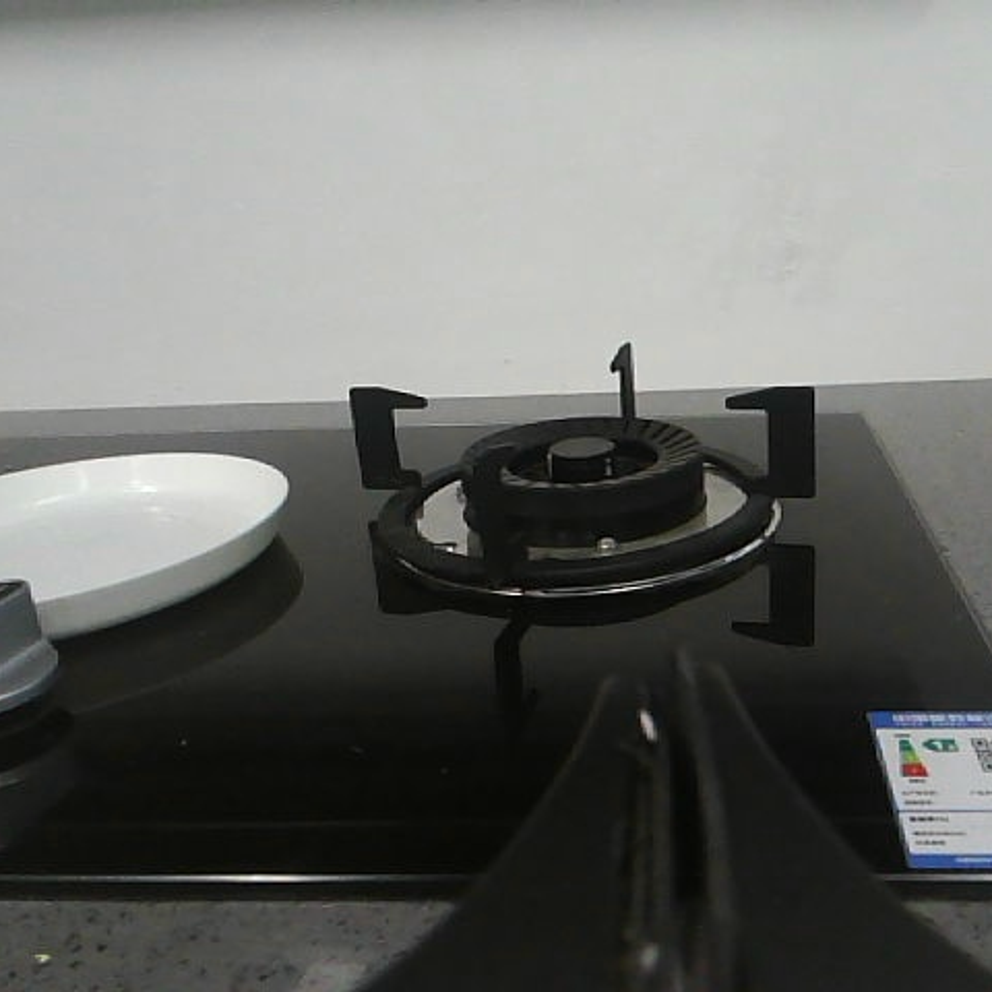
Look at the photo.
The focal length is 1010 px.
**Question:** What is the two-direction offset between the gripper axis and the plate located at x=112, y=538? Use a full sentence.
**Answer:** The sideways and vertical offset from the gripper's axis to the plate located at x=112, y=538 is 248 mm left and 121 mm down.

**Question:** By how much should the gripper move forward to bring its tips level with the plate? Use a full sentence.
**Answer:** The plate lies ahead of the gripper tips, along the gripper axis, by 326 mm.

